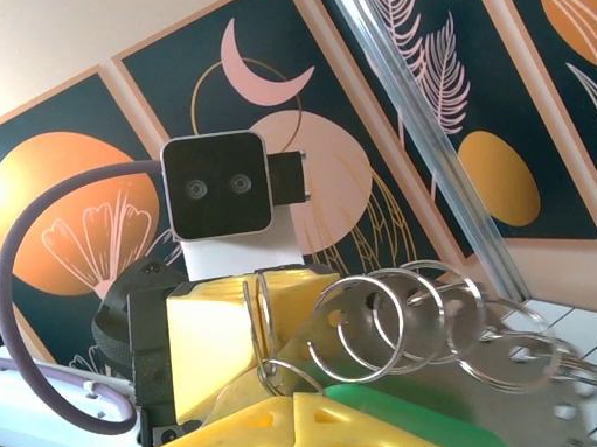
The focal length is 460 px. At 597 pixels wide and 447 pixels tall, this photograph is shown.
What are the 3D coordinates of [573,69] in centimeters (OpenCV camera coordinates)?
(31.8, -17.8, 55.1)

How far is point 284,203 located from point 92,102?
65.6 centimetres

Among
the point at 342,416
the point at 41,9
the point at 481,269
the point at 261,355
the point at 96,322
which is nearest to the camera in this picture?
the point at 342,416

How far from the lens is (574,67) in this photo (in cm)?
54.8

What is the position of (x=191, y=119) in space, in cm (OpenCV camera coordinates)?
(-17.9, -17.3, 77.5)

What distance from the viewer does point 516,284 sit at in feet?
2.858

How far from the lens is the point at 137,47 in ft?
2.475

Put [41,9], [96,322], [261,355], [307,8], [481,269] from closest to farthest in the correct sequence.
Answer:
[261,355] < [96,322] < [41,9] < [307,8] < [481,269]

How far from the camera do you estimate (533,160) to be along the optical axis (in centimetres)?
68.4

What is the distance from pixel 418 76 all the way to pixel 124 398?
2.341 ft

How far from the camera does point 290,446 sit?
6.8 centimetres

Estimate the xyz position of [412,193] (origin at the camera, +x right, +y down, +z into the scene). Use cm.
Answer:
(21.0, -5.5, 86.1)

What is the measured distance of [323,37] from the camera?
82.7 centimetres

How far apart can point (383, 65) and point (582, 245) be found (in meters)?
0.434

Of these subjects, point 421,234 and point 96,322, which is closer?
point 96,322

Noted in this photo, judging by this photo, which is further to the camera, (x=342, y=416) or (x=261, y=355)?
(x=261, y=355)

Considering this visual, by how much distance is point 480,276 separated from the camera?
0.888m

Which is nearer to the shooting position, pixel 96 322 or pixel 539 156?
pixel 96 322

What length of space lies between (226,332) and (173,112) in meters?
0.718

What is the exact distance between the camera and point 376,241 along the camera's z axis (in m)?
0.845

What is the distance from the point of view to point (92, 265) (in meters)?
0.734

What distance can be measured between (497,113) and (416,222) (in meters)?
0.241

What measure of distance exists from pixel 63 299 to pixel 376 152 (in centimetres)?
58.9
